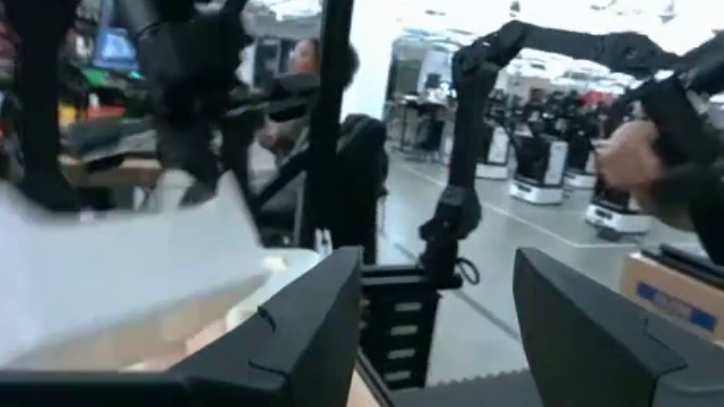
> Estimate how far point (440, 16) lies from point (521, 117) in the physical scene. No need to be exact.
Approximately 1.3 metres.
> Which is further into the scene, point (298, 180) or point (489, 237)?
Point (489, 237).
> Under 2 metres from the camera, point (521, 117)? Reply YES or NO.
NO.
